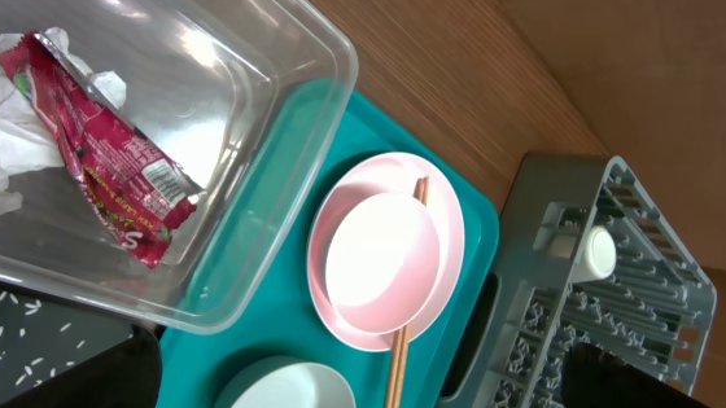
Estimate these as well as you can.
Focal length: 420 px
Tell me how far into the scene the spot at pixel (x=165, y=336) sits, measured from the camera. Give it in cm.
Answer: Approximately 29.2cm.
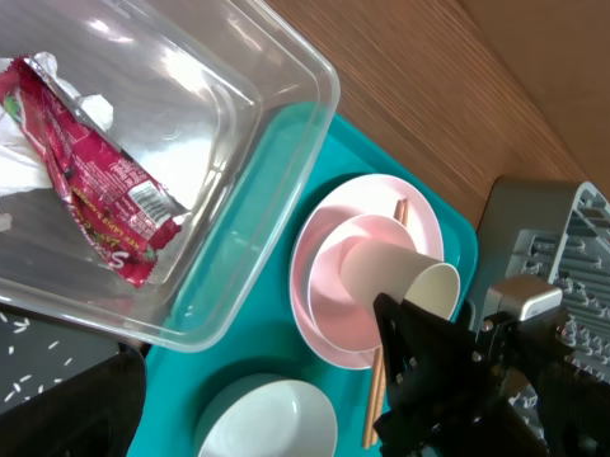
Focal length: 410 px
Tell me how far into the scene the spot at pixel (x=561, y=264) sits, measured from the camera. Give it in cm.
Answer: Approximately 58.8cm.
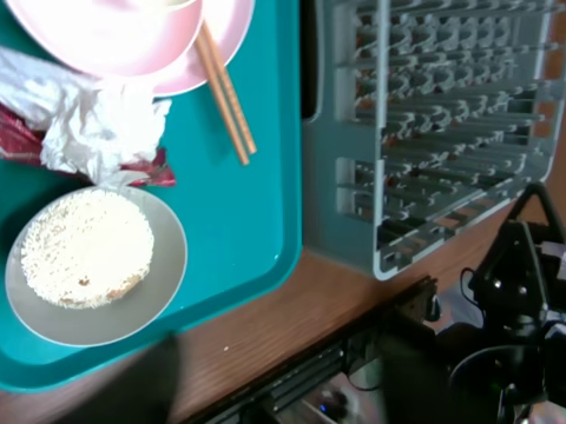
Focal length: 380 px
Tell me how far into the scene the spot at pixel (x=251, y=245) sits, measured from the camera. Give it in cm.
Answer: Approximately 40.6cm.
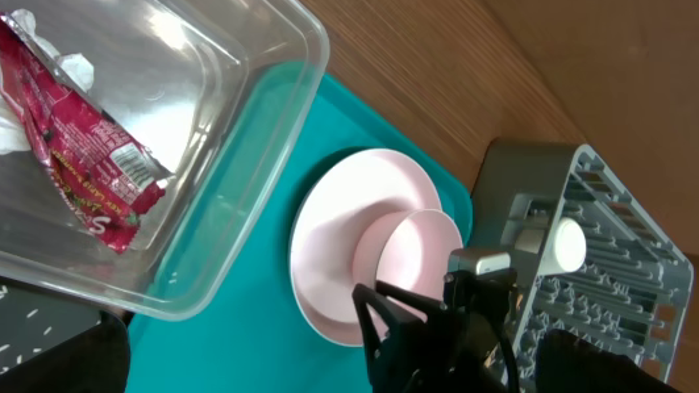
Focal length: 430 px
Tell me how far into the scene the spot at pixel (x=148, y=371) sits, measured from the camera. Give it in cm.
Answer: Approximately 30.7cm.
